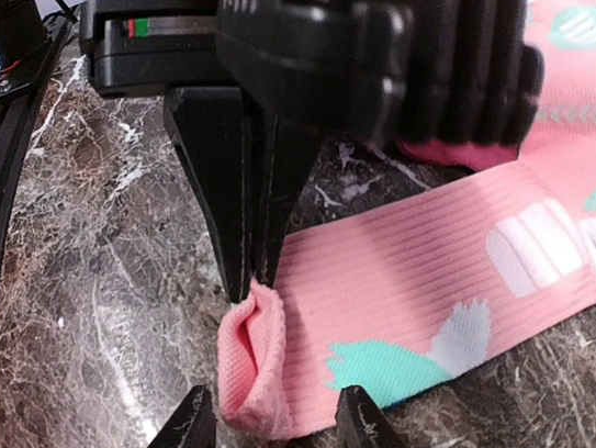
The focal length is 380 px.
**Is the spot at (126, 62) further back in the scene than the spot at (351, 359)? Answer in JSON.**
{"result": false}

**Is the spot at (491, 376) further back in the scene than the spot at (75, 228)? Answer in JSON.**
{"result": false}

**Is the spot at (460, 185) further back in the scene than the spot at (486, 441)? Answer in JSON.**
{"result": true}

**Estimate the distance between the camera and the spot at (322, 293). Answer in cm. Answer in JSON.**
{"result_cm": 14.7}

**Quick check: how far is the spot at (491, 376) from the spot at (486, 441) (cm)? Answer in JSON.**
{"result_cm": 2.6}

